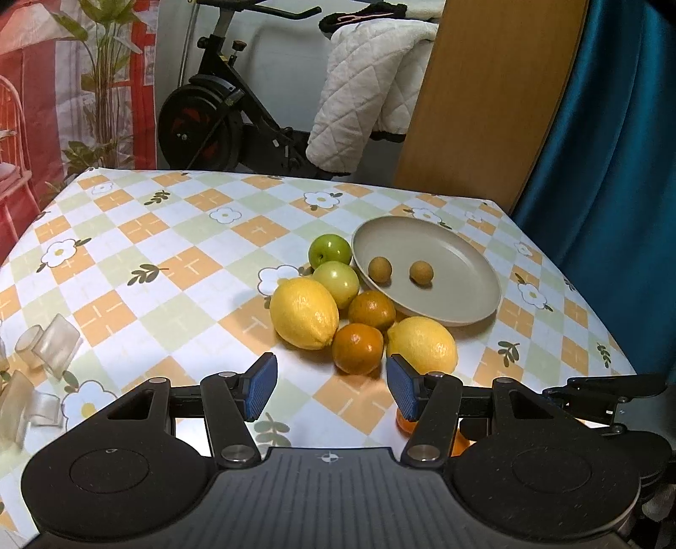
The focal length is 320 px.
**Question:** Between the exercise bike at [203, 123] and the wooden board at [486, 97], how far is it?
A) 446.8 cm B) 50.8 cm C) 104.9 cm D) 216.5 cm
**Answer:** C

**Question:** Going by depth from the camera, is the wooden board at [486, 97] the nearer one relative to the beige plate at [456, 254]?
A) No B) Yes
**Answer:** A

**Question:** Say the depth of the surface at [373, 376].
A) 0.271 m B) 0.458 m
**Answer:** A

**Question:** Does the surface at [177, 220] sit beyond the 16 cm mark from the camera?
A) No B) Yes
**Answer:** B

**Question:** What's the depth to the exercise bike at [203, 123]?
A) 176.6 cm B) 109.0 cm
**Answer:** B

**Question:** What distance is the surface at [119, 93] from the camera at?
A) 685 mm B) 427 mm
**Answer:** A

